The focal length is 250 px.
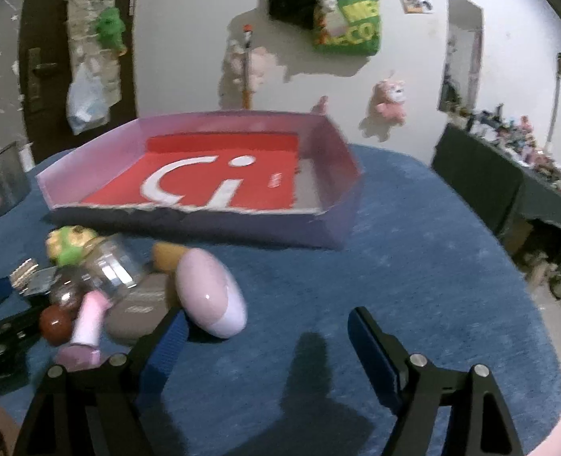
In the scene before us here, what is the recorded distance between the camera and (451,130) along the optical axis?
3.621 ft

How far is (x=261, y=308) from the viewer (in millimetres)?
148

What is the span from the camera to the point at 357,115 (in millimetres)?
1205

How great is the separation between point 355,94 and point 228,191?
1196 millimetres

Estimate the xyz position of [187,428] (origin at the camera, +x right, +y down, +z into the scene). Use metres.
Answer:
(-0.044, 0.096, 0.083)

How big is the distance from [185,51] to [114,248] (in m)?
1.353

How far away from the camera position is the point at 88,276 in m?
0.127

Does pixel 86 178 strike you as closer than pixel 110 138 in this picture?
Yes

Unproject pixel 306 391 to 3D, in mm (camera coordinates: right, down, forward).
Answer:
(15, 83, 106)

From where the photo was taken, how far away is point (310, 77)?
3.601 feet

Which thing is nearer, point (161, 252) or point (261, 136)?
point (161, 252)

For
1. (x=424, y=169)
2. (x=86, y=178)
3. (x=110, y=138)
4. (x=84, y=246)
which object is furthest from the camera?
(x=424, y=169)

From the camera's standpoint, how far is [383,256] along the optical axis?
19.4 cm

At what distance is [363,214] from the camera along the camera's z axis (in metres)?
0.246

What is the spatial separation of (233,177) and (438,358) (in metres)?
0.278

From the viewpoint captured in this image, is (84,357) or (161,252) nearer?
(84,357)

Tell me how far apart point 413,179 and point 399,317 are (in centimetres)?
27.9

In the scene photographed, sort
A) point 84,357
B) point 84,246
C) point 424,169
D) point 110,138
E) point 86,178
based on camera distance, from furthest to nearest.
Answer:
point 424,169
point 110,138
point 86,178
point 84,246
point 84,357

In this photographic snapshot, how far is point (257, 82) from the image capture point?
3.413ft

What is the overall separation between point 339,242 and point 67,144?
1.089 metres

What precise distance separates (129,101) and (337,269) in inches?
58.18

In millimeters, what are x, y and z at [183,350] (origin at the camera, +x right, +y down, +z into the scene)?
(-55, 69, 119)

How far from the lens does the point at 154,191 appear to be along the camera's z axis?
0.263 metres
